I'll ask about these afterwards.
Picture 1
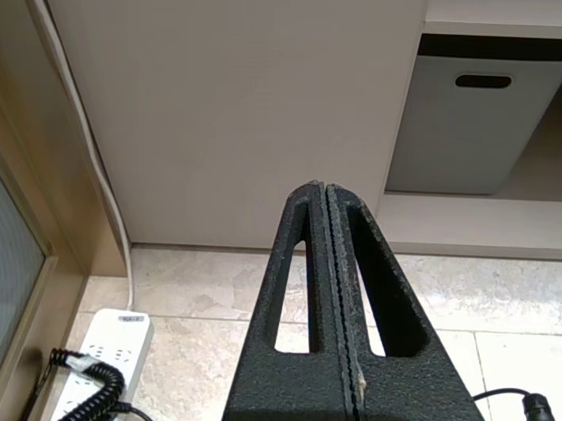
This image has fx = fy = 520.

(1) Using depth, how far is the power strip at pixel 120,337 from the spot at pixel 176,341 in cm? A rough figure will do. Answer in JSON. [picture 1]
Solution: {"value_cm": 9}
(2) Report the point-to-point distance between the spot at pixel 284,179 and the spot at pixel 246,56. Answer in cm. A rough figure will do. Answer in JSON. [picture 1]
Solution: {"value_cm": 21}
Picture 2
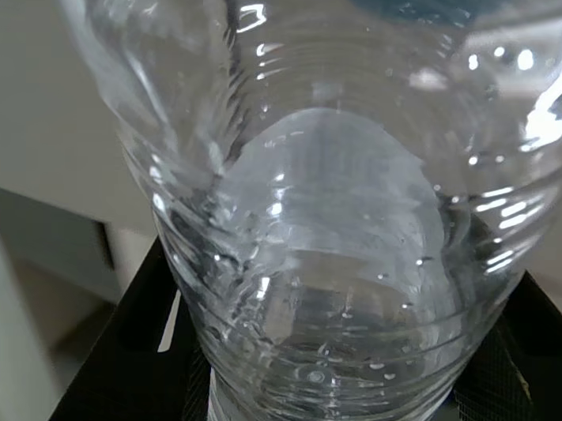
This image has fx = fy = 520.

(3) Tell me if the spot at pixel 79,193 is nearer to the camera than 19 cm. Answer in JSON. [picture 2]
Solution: {"value": false}
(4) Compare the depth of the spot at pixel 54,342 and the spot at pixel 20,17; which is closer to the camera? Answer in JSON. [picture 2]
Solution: {"value": "spot at pixel 20,17"}
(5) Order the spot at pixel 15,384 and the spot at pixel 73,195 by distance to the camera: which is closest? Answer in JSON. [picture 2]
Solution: {"value": "spot at pixel 73,195"}
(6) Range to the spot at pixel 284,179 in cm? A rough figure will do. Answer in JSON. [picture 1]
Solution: {"value_cm": 75}
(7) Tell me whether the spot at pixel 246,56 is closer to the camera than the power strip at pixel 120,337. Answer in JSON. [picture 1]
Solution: {"value": true}
